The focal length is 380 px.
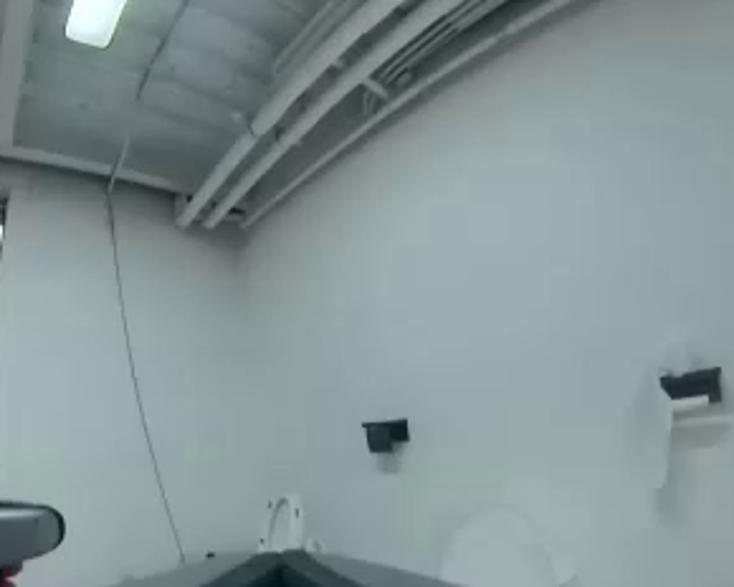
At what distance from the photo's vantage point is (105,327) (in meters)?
1.849

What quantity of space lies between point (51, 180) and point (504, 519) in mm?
2906

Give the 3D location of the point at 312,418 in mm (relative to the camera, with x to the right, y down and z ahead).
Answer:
(-287, 690, 2018)

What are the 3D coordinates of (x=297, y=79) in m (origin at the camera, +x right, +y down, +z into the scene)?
(-0.275, -0.972, 1.644)

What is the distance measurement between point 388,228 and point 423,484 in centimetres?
117.6

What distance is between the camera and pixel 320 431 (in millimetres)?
1973

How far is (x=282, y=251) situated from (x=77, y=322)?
4.338 feet

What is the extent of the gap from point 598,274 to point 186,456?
86.15 inches

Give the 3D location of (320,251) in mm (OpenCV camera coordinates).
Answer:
(-259, -240, 2176)

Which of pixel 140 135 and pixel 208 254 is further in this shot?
pixel 208 254

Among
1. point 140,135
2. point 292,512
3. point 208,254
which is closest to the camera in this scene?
point 292,512

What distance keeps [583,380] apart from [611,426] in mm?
173

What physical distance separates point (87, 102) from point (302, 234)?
4.848ft

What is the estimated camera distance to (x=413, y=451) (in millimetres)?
1588

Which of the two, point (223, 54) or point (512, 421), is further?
point (223, 54)

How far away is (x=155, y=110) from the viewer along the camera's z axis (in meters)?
1.974

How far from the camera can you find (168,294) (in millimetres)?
2220

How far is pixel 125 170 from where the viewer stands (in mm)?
2103

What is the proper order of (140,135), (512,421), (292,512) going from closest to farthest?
1. (512,421)
2. (292,512)
3. (140,135)

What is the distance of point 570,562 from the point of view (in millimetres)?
1092

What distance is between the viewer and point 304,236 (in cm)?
229.1

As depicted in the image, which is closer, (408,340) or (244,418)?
(408,340)

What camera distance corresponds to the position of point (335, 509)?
180.1cm
